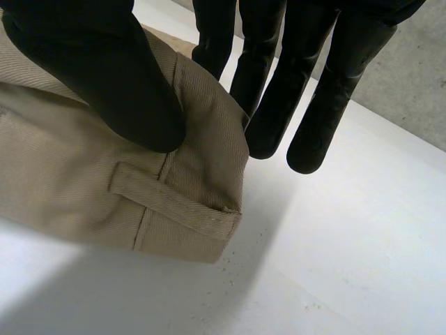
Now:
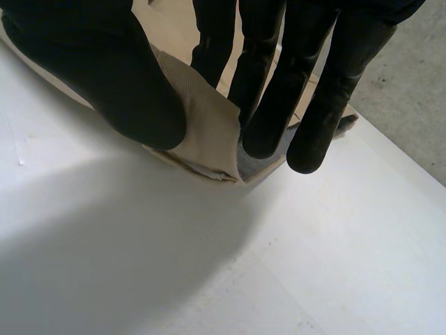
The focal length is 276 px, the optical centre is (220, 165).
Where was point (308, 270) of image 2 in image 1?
[304, 251]
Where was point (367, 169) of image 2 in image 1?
[343, 138]
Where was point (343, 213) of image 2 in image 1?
[328, 187]
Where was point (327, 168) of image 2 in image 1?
hidden
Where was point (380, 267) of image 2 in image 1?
[373, 230]
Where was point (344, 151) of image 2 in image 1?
hidden
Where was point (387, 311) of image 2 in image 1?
[388, 271]
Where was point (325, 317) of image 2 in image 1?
[329, 294]
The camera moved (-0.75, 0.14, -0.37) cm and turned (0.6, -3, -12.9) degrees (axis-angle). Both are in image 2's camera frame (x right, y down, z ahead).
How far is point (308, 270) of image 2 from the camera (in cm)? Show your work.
Match in image 1: (304, 251)
Lens distortion: small
With the camera's turn undone = (304, 251) rotated by (-0.6, 3, 12.9) degrees = (298, 274)
Disparity in x = 298 - 308 = -10 px
Pixels from centre = 298 - 220 = 78 px
Depth = (focal length * move right - pixels from centre * move ahead) / disparity = (276 * (-0.75) - 78 * (-0.37)) / (-10) = (-207 - (-28.86)) / (-10) = -178.14 / (-10) = 17.8 cm
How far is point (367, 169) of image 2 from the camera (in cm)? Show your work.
Match in image 1: (343, 138)
Lens distortion: small
With the camera's turn undone = (343, 138) rotated by (-0.6, 3, 12.9) degrees = (363, 171)
Disparity in x = 363 - 367 = -4 px, too small to triangulate
Depth by eye: about 35.8 cm
